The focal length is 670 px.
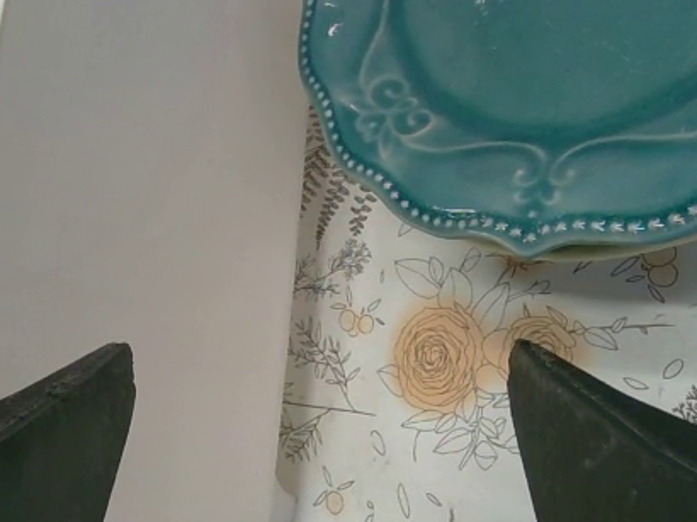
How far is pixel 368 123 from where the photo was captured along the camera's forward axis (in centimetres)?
22.6

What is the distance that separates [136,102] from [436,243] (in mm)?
127

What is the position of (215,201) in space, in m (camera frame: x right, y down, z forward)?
(-0.049, -0.022, 0.245)

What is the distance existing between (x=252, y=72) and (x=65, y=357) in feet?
0.450

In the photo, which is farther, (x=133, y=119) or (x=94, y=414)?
(x=133, y=119)

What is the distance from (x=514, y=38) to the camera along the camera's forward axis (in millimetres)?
207

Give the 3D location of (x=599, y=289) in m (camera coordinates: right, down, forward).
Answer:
(0.084, 0.010, 0.227)

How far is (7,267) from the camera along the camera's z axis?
173 mm

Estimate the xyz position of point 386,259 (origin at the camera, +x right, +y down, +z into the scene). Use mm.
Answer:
(16, -1, 286)

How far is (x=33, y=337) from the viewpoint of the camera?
17.8cm

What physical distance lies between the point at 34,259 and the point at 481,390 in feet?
0.519

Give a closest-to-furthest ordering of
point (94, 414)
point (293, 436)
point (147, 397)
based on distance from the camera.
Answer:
point (94, 414) < point (147, 397) < point (293, 436)

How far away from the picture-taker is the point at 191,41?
23.8 cm

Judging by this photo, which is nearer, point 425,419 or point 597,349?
point 597,349

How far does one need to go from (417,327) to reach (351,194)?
0.073m

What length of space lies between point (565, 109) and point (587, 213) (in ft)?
0.124

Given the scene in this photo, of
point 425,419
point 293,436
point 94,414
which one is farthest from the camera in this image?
point 293,436

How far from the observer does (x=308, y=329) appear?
1.005ft

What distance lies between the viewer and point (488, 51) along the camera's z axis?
212 millimetres

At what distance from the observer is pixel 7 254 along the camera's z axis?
0.173 metres

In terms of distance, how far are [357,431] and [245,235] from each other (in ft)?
0.308

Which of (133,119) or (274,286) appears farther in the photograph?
(274,286)

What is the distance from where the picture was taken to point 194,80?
0.239m
